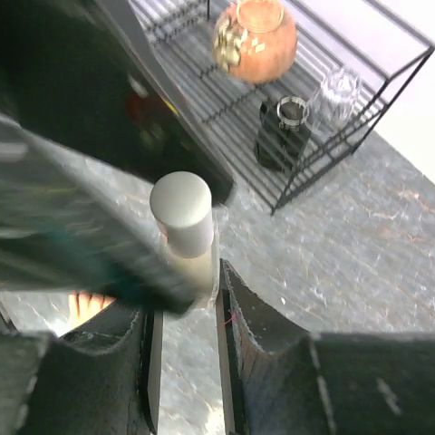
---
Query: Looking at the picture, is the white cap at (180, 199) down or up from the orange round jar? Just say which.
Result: down
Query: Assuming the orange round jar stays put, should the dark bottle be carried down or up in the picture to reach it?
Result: up
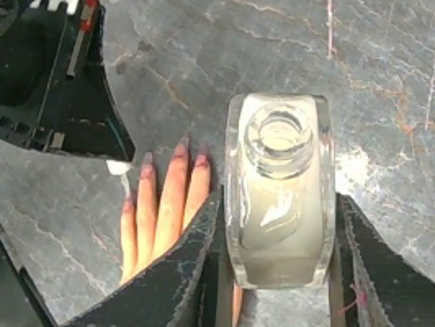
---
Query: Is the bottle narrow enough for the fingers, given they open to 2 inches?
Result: yep
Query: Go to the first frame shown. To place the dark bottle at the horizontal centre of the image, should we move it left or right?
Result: left
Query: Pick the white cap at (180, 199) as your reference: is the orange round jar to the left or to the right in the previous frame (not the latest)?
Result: right
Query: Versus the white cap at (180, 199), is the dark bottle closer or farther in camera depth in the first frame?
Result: farther
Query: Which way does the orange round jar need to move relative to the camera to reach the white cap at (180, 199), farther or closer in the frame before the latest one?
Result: closer
